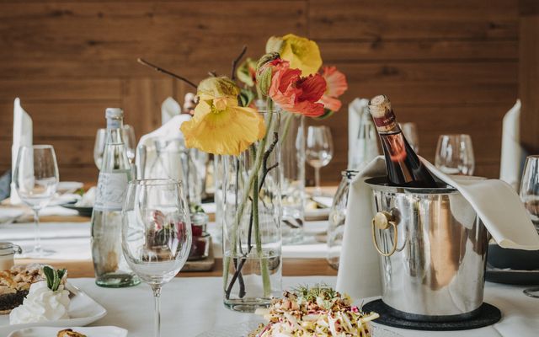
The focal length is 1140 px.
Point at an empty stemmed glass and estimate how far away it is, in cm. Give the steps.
Position in the image: (36, 184)
Endpoints: (35, 145), (38, 256)
Span in pixels = sqrt((38 - 35)**2 + (256 - 145)**2) = 111 px
Physical span ~ 20.7 cm
Depth = focal length * physical span / span in pixels = 1140 * 20.7 / 111 = 212.6 cm
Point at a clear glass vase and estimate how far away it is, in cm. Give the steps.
Position in the image: (252, 223)
Endpoints: (247, 311), (262, 114)
Span in pixels = sqrt((262 - 247)**2 + (311 - 114)**2) = 198 px
Physical span ~ 29.3 cm
Depth = focal length * physical span / span in pixels = 1140 * 29.3 / 198 = 168.7 cm
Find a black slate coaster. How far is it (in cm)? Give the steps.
Position in the image: (467, 324)
Endpoints: (361, 309), (499, 319)
Span in pixels = sqrt((499 - 361)**2 + (319 - 309)**2) = 138 px
Physical span ~ 19.6 cm
Depth = focal length * physical span / span in pixels = 1140 * 19.6 / 138 = 161.9 cm
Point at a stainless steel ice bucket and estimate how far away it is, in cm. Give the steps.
Position in the image: (428, 252)
Endpoints: (384, 178), (456, 319)
Span in pixels = sqrt((456 - 384)**2 + (319 - 178)**2) = 158 px
Physical span ~ 22.2 cm
Depth = focal length * physical span / span in pixels = 1140 * 22.2 / 158 = 160.2 cm
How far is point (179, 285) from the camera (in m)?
1.840
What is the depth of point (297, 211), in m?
2.282
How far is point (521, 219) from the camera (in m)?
1.555
